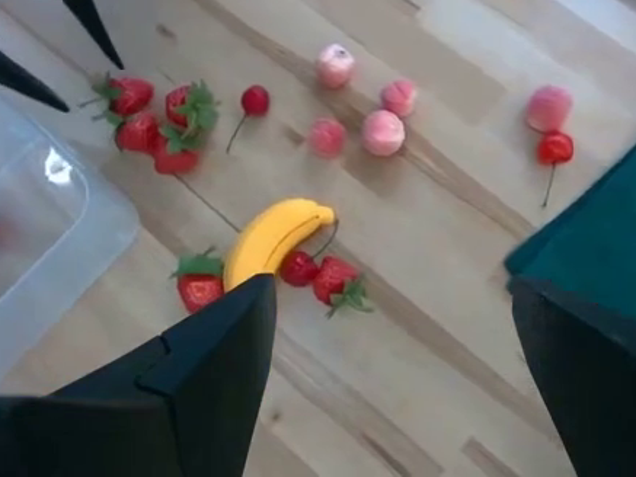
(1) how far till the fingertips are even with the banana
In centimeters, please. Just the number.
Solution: 20.2
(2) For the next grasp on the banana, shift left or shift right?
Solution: left
